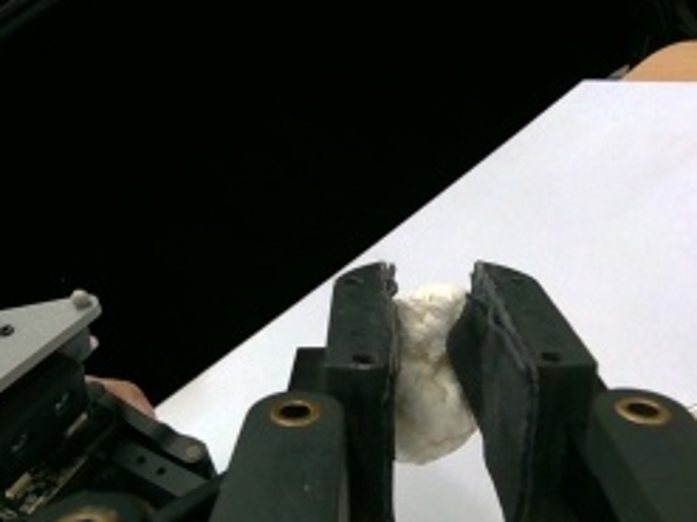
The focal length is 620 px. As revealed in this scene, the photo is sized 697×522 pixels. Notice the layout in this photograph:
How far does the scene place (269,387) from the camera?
436mm

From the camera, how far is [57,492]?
0.701 feet

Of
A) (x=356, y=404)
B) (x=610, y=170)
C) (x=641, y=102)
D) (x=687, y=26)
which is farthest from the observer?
(x=687, y=26)

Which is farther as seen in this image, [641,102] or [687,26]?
[687,26]

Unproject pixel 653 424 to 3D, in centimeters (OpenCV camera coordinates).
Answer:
(3.3, 1.8, 6.5)

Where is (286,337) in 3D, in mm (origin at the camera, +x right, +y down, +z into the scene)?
(-48, 60, 484)

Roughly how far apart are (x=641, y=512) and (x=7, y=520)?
218 millimetres

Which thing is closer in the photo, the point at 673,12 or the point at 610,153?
the point at 610,153

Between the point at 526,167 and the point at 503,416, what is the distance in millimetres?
444

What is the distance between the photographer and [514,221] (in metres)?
0.44

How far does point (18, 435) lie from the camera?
0.20 meters

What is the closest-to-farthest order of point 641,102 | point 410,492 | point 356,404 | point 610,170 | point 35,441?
point 356,404
point 35,441
point 410,492
point 610,170
point 641,102

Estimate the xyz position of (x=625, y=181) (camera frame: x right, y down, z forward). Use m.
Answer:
(0.184, -0.052, 0.398)

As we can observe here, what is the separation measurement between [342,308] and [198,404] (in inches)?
16.11

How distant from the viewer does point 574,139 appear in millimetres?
486

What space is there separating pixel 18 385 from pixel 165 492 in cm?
6.0

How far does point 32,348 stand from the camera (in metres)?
0.20

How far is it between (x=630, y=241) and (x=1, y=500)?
327mm

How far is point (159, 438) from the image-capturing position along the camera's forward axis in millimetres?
231

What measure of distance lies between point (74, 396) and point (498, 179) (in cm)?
37.8

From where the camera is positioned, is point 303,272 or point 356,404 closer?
point 356,404

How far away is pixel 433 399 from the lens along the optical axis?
0.296 feet

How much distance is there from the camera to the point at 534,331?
7.9cm
